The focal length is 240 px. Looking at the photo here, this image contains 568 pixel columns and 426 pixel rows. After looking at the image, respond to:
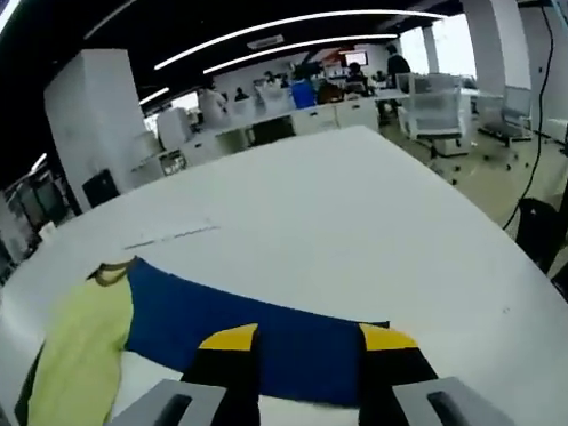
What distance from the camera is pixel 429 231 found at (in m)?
0.282

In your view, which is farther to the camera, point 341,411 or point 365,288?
point 365,288

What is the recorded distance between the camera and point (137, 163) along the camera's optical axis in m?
2.401

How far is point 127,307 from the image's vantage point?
304 mm

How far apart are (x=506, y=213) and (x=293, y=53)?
19.034 feet

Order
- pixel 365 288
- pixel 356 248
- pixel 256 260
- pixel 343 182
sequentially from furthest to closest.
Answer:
pixel 343 182 > pixel 256 260 > pixel 356 248 > pixel 365 288

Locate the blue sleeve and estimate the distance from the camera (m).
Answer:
(279, 336), 0.215 m

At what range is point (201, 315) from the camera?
0.264 metres

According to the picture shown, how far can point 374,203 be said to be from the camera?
0.380 m

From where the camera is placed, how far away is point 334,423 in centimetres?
12.8

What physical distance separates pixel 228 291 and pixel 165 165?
10.612ft

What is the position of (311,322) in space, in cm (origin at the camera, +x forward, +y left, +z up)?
(22.0, -2.5, -10.8)

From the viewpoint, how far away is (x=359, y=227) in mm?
337

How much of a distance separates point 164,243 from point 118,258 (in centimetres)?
14.7

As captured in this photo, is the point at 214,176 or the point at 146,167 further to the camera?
the point at 146,167

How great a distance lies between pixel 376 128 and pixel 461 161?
1.000 metres

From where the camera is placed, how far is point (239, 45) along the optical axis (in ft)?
16.272

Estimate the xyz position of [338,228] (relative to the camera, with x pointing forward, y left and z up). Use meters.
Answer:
(0.348, -0.080, -0.023)
